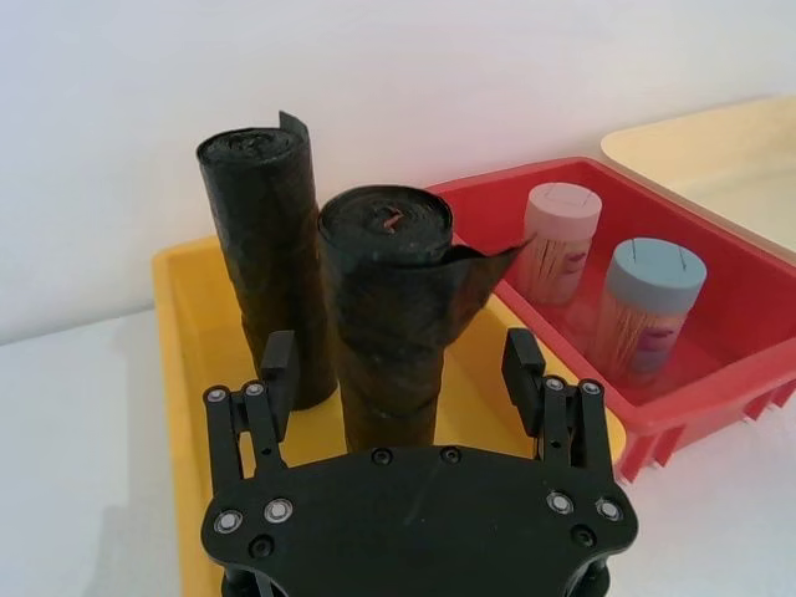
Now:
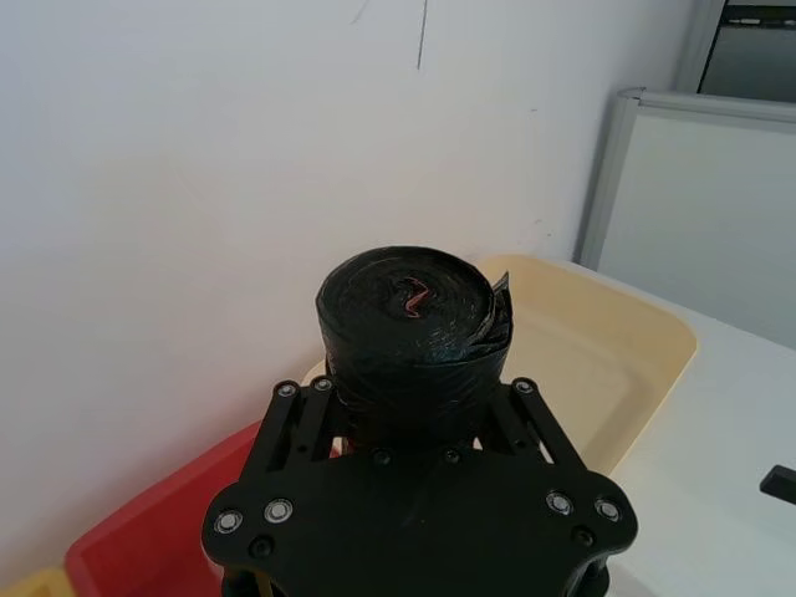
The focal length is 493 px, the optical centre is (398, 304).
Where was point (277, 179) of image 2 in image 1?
out of view
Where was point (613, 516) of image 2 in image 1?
on the gripper
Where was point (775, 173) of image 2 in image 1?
out of view
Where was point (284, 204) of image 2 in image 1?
out of view
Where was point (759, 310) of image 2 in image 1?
out of view
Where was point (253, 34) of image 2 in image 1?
out of view
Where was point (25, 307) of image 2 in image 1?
out of view
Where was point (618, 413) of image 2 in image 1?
out of view
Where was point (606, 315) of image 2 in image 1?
out of view
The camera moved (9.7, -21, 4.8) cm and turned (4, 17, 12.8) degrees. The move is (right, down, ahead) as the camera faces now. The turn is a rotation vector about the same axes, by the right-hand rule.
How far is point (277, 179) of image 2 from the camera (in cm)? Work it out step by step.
Match in image 1: out of view, so can't triangulate
Depth ≈ 38.3 cm
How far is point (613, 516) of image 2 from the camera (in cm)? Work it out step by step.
Match in image 1: it moves with the camera, so can't triangulate
Depth ≈ 10.2 cm
